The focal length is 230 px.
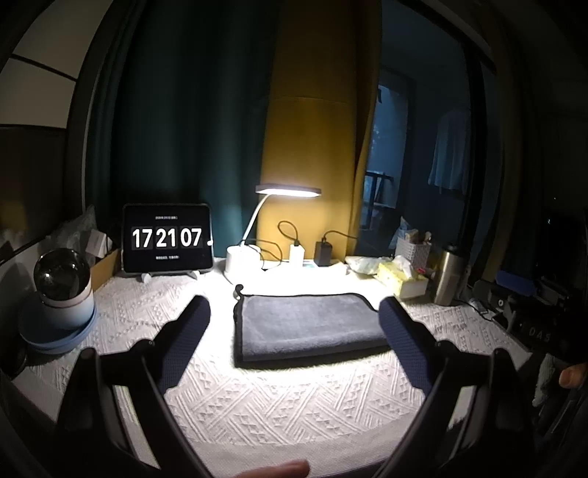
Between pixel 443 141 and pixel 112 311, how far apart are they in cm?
249.5

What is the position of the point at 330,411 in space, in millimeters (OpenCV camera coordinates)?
(51, 236, 237)

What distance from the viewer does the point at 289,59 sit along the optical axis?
49.1 centimetres

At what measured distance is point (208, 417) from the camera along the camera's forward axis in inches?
7.93

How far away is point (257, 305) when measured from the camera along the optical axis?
467 mm

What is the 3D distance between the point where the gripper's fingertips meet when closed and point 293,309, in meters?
0.36

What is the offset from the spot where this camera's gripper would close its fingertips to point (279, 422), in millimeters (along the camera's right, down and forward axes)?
(-16, 199, 84)

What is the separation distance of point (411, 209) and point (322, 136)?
2033mm

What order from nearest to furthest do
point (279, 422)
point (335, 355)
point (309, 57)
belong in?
1. point (279, 422)
2. point (335, 355)
3. point (309, 57)

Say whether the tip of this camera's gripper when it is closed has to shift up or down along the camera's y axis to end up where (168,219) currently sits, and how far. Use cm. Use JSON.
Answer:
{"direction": "up", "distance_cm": 8.4}

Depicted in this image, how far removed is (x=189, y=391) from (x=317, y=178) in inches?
22.69

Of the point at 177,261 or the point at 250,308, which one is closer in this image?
the point at 250,308

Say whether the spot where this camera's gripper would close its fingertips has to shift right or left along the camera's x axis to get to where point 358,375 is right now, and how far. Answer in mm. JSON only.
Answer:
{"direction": "right", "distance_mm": 107}

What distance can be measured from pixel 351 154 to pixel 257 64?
386 mm

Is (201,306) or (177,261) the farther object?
(177,261)

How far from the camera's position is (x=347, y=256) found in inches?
29.44

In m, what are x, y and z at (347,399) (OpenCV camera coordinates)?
(0.079, 0.232, 0.258)

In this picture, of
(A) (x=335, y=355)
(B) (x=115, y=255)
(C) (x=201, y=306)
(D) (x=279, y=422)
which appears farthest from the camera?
(B) (x=115, y=255)

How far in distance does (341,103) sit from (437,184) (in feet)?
5.97

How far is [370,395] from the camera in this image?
0.863 ft

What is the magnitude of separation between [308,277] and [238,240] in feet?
0.76

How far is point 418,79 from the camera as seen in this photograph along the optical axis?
1.24 m

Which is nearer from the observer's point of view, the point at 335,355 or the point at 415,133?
the point at 335,355

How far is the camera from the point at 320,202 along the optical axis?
64.3cm

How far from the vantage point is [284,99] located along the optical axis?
530mm

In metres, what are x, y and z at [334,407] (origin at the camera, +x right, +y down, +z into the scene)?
(0.058, 0.234, 0.244)

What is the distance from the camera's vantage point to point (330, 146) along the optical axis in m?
0.58
